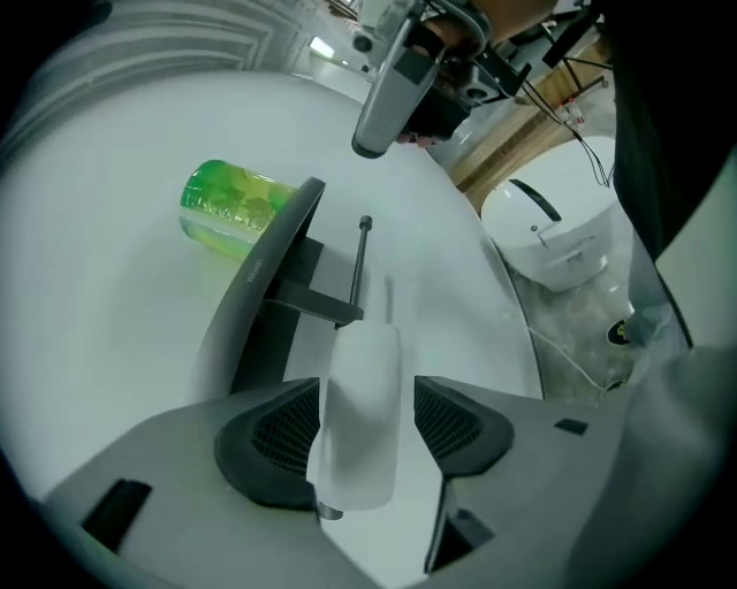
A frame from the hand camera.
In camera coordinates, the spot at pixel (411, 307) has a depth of 30.1 cm.
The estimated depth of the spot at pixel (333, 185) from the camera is 35.2 cm.
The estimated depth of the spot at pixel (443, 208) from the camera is 71.8 cm.
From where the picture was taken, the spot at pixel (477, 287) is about 50.9 cm away.
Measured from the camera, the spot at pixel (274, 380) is 14.5 cm away.
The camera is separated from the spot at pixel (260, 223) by 12.9 cm.
